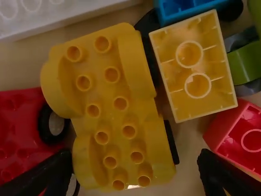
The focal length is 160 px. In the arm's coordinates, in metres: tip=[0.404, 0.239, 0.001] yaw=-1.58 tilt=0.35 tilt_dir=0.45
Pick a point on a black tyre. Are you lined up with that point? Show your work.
Black tyre: pixel (52, 124)
Going straight down, the gripper lands at: (134, 157)
Gap right in the picture ≈ -0.053 m
Gap up in the picture ≈ 0.018 m
Picture right, in the arm's axes = (cos(yaw), sin(yaw)) = (cos(-1.58), sin(-1.58)) = (-0.009, -1.000)
Picture up, in the arm's axes = (-sin(yaw), cos(yaw)) = (1.000, -0.009)
Move = gap right * picture right + gap up * picture up = -0.053 * (-0.009, -1.000) + 0.018 * (1.000, -0.009) = (0.018, 0.053) m
Goal = tip + move = (0.404, 0.239) + (0.018, 0.053) = (0.422, 0.292) m
Length of the move = sqrt(0.018^2 + 0.053^2) = 0.056 m
Lined up (within 0.02 m)? 0.056 >= 0.02, so no
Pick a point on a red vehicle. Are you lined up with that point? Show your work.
Red vehicle: pixel (18, 138)
Going straight down, the gripper lands at: (134, 157)
Gap right in the picture ≈ -0.067 m
Gap up in the picture ≈ 0.011 m
Picture right, in the arm's axes = (cos(yaw), sin(yaw)) = (cos(-1.58), sin(-1.58)) = (-0.009, -1.000)
Picture up, in the arm's axes = (-sin(yaw), cos(yaw)) = (1.000, -0.009)
Move = gap right * picture right + gap up * picture up = -0.067 * (-0.009, -1.000) + 0.011 * (1.000, -0.009) = (0.012, 0.067) m
Goal = tip + move = (0.404, 0.239) + (0.012, 0.067) = (0.416, 0.306) m
Length of the move = sqrt(0.012^2 + 0.067^2) = 0.068 m
Lined up (within 0.02 m)? 0.068 >= 0.02, so no
